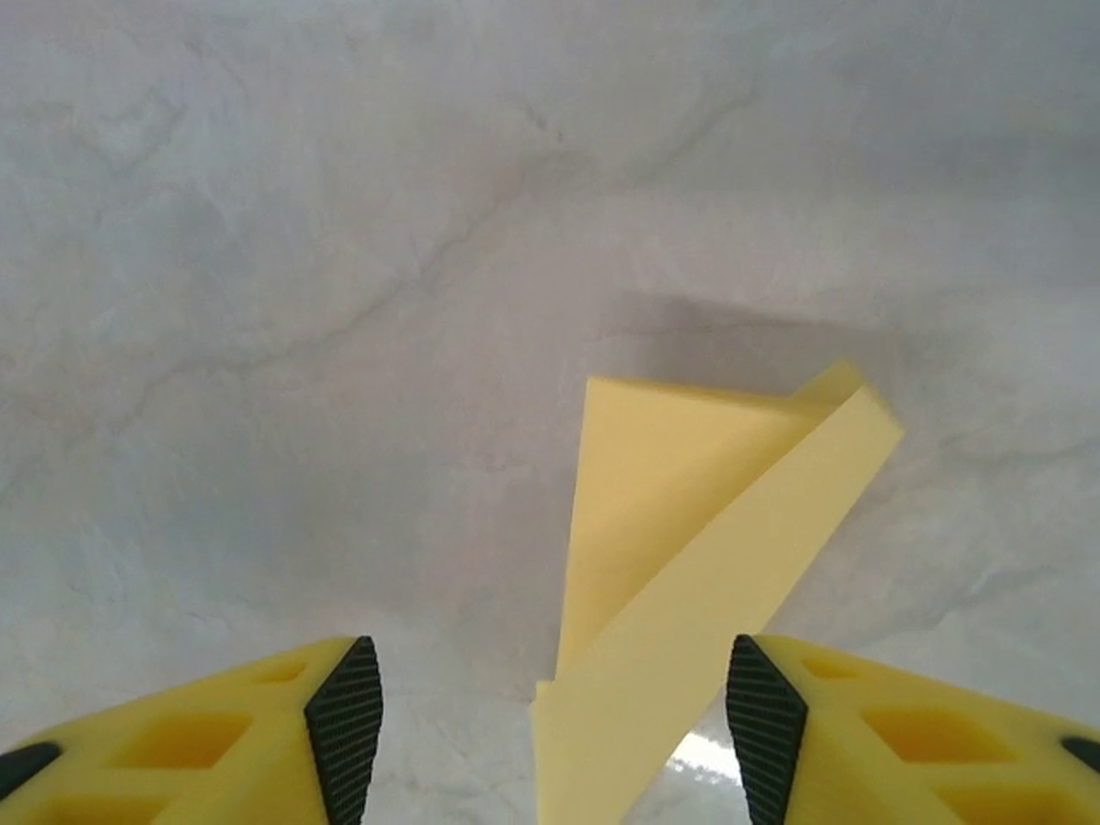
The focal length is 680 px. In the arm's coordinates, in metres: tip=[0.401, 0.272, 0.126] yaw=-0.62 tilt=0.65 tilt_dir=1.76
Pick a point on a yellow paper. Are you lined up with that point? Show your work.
Yellow paper: pixel (712, 494)
Going straight down, the gripper lands at: (720, 546)
Gap right in the image ≈ -0.001 m
Gap up in the image ≈ 0.013 m
Image right, in the arm's axes = (cos(yaw), sin(yaw)) = (cos(-0.62), sin(-0.62)) = (0.814, -0.581)
Image up, in the arm's axes = (-sin(yaw), cos(yaw)) = (0.581, 0.814)
Move = gap right * image right + gap up * image up = -0.001 * (0.814, -0.581) + 0.013 * (0.581, 0.814) = (0.007, 0.011) m
New position = tip + move = (0.401, 0.272) + (0.007, 0.011) = (0.408, 0.283) m
Distance to move = sqrt(0.007^2 + 0.011^2) = 0.013 m
Lined up (within 0.02 m)? 0.013 < 0.02, so yes
